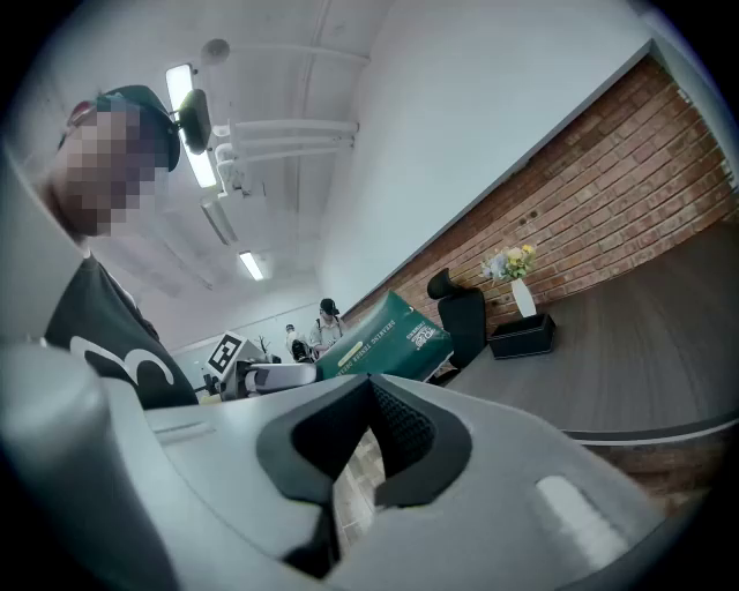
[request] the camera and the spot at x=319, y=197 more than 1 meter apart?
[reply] Yep.
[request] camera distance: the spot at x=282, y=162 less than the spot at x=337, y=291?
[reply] Yep.
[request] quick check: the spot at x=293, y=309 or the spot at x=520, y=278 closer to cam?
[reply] The spot at x=520, y=278.
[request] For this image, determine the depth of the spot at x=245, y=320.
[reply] 3.73 meters.
